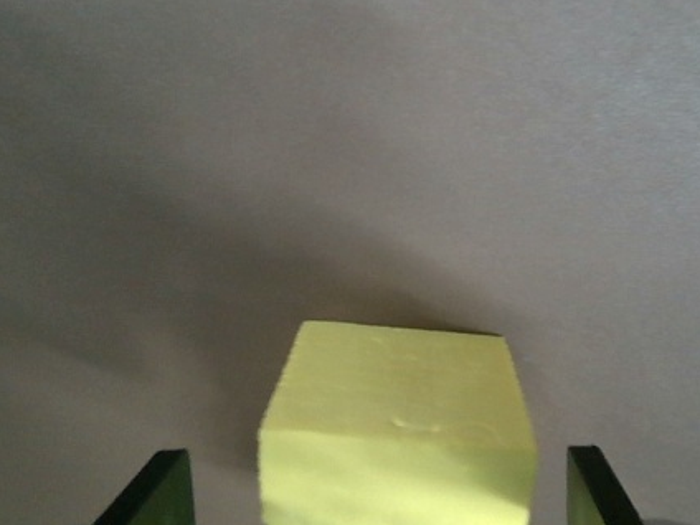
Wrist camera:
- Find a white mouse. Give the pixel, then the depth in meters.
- I can't spot any white mouse.
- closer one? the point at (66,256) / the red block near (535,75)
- No red block in view, so I can't say.
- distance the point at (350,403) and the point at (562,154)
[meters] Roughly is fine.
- 0.09 metres
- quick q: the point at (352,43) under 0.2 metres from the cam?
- Yes
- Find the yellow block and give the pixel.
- (395,468)
